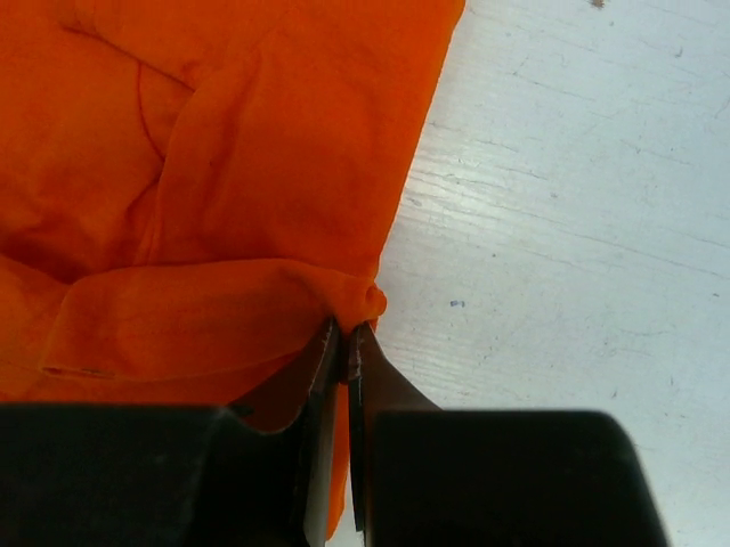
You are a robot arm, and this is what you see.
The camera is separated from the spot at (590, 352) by 22 cm.
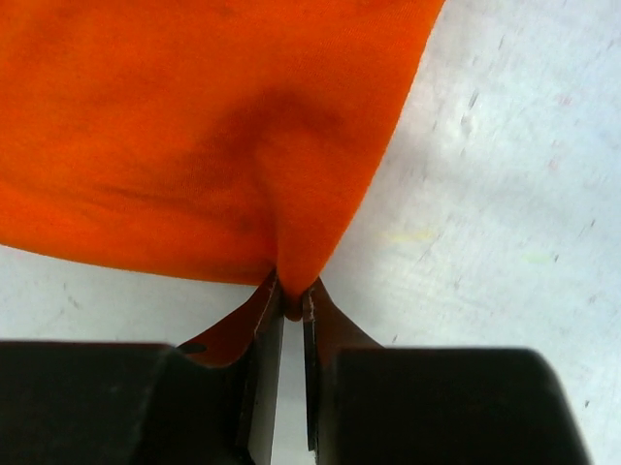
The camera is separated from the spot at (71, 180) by 14 cm.
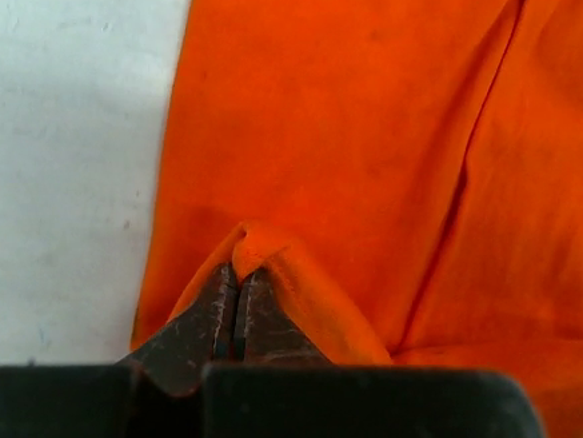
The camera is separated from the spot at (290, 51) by 19 cm.
